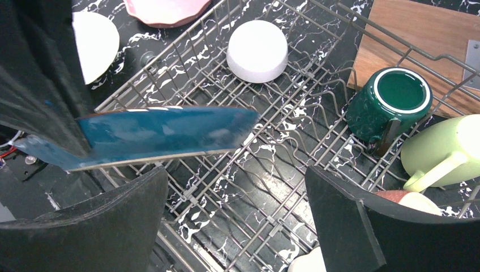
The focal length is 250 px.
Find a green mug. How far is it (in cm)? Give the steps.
Pixel: (390, 104)
Endpoints: (366, 83), (409, 128)
Apparent size = sqrt((409 - 366)^2 + (128 - 83)^2) = 62 px
True size: about 8.2 cm
Distance = focal length * true size / apparent size = 250 * 8.2 / 62 = 33.1 cm
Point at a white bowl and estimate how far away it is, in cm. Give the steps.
Pixel: (257, 52)
Endpoints: (257, 20), (257, 83)
Apparent size = 83 - 20 = 63 px
True size: about 10.6 cm
Distance = focal length * true size / apparent size = 250 * 10.6 / 63 = 42.1 cm
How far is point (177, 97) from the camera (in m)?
0.445
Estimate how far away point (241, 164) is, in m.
0.394
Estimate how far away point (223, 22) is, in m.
0.500
